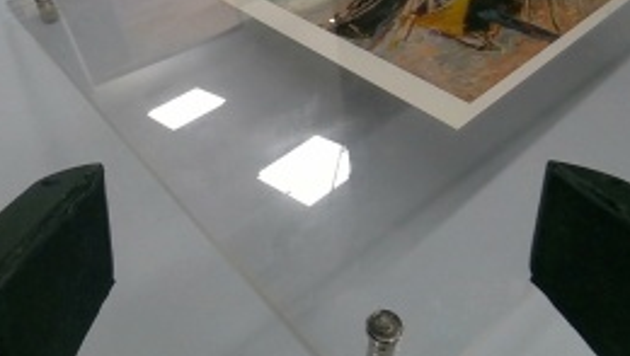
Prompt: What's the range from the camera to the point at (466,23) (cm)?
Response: 20.5 cm

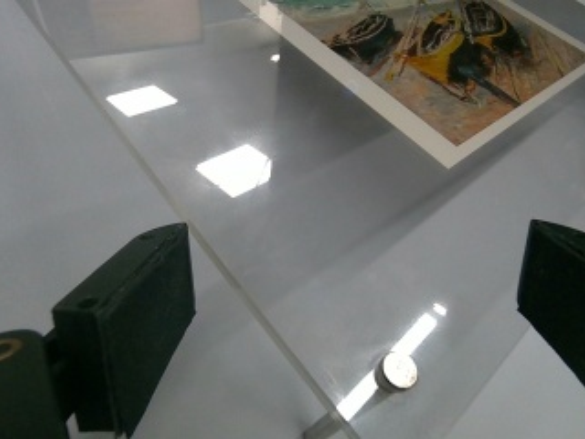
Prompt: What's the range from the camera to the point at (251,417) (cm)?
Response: 12.6 cm

